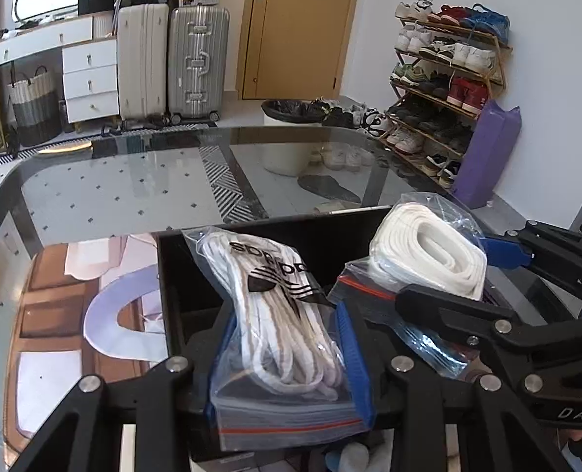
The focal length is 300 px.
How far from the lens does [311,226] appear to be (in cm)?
19.4

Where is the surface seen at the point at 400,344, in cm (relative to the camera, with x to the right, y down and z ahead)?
(5.2, 5.2, 13.0)

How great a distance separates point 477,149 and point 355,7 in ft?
5.767

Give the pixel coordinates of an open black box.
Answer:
(195, 275)

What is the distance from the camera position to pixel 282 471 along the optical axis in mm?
128

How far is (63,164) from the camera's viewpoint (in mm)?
355

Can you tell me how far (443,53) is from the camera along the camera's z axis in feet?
3.908

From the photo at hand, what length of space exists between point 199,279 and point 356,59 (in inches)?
101.84

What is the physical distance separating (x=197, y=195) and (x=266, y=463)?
0.936 feet

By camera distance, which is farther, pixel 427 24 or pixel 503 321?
pixel 427 24

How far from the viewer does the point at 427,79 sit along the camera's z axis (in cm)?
145.5

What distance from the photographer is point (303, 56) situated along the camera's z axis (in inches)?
85.31

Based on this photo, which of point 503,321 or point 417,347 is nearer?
point 503,321

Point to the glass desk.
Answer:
(121, 187)

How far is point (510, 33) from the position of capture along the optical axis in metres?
0.974

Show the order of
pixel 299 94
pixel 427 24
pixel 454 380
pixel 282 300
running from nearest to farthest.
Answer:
pixel 454 380
pixel 282 300
pixel 427 24
pixel 299 94

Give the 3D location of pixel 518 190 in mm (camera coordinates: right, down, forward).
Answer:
(1190, -230, 1239)

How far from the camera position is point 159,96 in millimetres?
1534

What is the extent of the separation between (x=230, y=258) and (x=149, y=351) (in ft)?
0.360
